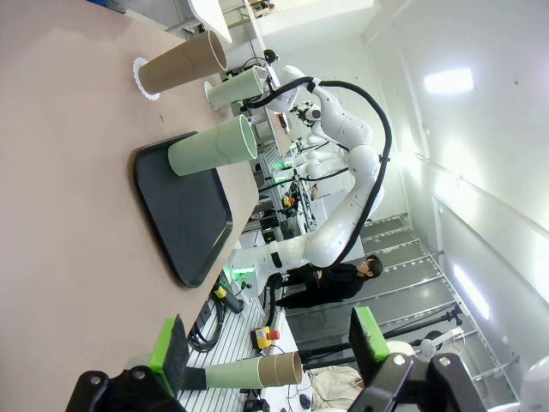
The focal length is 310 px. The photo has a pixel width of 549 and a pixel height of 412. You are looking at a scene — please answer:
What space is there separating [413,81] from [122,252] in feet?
14.057

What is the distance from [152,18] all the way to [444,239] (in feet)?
15.411

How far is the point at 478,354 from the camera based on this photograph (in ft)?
9.125

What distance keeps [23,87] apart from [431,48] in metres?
3.738

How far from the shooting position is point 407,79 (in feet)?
12.121

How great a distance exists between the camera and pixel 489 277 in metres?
2.963

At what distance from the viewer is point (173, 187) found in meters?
0.567

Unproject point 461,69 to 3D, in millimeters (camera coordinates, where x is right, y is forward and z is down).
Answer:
(1880, 2490, -1393)

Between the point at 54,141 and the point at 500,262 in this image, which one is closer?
the point at 54,141

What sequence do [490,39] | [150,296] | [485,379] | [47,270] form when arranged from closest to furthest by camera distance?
[47,270], [150,296], [490,39], [485,379]

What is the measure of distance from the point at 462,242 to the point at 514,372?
182.8 centimetres

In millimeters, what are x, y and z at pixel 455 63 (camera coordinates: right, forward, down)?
(1860, 2551, -1484)

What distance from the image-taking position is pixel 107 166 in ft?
1.299

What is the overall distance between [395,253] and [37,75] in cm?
523.1

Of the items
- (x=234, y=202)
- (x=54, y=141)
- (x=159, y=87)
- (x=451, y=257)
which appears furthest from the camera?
(x=451, y=257)

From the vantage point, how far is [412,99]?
3792 millimetres

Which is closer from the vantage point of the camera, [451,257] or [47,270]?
[47,270]

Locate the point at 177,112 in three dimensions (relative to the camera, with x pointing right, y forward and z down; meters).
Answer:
(-0.215, 0.661, -0.218)

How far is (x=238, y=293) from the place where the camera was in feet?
3.441

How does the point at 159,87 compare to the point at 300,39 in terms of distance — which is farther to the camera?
the point at 300,39

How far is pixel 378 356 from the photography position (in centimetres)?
9.1

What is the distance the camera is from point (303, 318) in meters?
4.254

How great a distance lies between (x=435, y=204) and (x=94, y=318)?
4.633 metres
